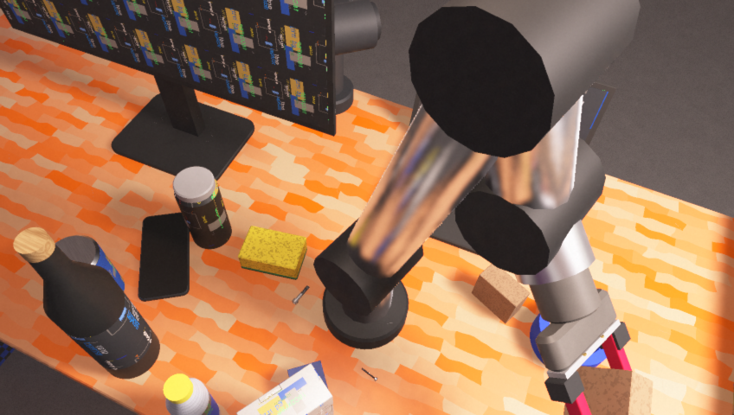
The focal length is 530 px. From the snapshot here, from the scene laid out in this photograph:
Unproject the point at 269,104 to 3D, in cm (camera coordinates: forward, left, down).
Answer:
(81.1, 14.8, -15.8)

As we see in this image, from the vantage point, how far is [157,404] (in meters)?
0.714

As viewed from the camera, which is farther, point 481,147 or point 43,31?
point 43,31

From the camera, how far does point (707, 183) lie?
209.4cm

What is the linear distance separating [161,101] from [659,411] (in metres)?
0.983

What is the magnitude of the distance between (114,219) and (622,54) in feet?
8.050

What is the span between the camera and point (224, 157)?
3.129 feet

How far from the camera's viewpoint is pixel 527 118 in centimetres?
29.2

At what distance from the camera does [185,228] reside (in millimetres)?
866

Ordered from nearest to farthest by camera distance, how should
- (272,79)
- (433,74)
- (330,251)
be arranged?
(433,74)
(330,251)
(272,79)

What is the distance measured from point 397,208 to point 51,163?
0.755 metres

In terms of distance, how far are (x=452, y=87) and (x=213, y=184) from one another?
1.700 ft

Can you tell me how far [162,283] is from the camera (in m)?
0.809

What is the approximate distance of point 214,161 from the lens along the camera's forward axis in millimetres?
948

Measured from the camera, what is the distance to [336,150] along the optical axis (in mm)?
987

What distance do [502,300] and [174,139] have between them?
2.101 ft

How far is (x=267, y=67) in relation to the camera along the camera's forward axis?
2.462ft

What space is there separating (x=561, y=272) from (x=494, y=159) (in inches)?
5.67

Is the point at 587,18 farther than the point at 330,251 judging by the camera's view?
No

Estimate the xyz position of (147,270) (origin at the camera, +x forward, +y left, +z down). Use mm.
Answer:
(820, 338, 97)

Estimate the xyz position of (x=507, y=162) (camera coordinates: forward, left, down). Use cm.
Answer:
(38.3, -10.1, -3.2)

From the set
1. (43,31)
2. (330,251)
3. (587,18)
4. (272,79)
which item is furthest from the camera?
(43,31)
